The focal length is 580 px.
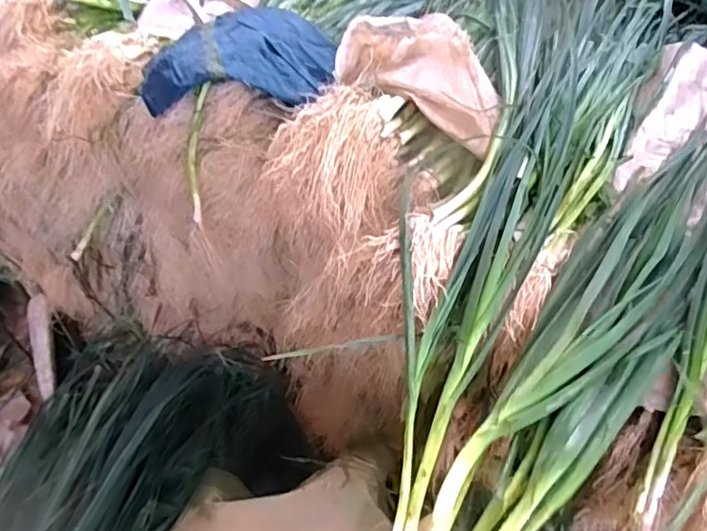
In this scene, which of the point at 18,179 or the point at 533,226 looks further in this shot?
the point at 18,179

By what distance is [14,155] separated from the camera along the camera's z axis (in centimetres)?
88.1

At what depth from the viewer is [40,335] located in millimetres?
1116

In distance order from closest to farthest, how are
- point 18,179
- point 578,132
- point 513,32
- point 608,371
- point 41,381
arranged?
1. point 608,371
2. point 578,132
3. point 513,32
4. point 18,179
5. point 41,381

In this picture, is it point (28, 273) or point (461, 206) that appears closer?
point (461, 206)

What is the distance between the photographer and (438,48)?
69.6 cm

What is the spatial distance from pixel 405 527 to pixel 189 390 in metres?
0.58

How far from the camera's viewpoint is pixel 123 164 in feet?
2.76

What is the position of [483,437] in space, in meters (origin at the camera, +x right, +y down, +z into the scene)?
(0.113, 0.149, 0.492)

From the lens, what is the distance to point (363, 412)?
2.575ft

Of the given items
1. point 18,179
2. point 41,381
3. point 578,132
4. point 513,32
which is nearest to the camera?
point 578,132

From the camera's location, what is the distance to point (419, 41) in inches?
27.49

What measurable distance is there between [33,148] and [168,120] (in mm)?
253

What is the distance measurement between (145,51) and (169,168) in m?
0.23

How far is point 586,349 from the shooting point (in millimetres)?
553

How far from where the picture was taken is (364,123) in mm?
600

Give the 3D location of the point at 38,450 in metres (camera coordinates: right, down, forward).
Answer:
(-0.511, 0.303, 0.995)

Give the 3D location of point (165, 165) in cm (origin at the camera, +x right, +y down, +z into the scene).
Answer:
(-23.4, -12.5, 75.3)

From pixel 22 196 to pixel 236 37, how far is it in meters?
0.42

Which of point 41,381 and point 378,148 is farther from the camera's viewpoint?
point 41,381

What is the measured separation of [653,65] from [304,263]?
22.71 inches

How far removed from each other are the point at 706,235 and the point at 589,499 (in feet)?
1.04

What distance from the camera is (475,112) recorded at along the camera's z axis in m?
0.68
